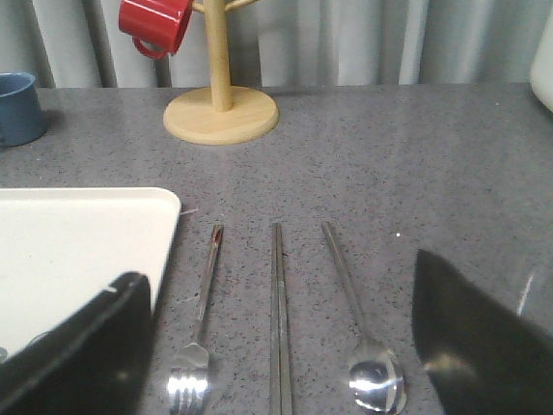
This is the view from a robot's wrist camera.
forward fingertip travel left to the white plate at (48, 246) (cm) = 26.9
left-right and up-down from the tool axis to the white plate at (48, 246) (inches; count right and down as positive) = -8.0, 5.4
